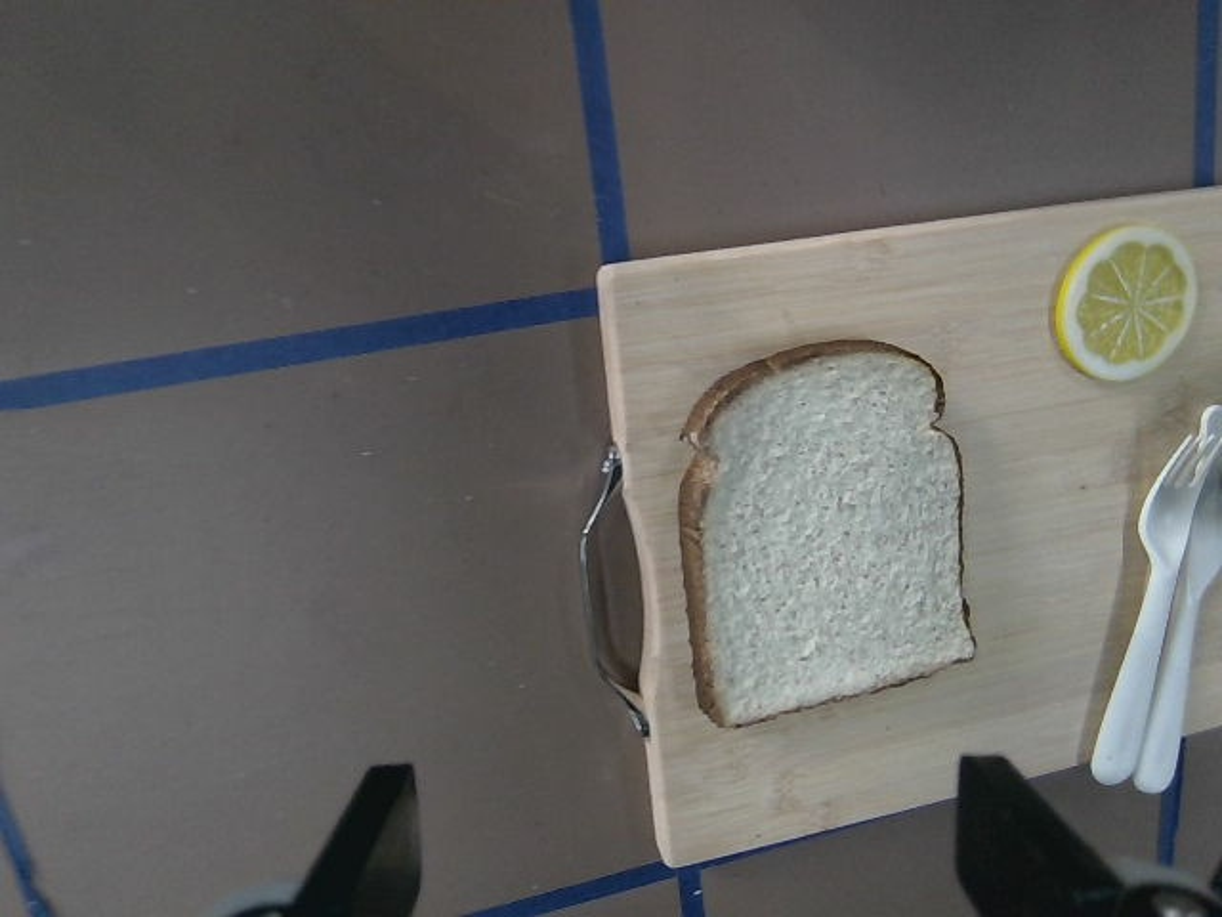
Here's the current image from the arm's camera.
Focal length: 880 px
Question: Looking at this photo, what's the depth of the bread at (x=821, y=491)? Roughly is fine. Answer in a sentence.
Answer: The estimated depth of the bread at (x=821, y=491) from the camera is 31 cm.

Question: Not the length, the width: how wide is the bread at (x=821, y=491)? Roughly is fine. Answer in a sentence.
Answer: The bread at (x=821, y=491) measures 11 cm across.

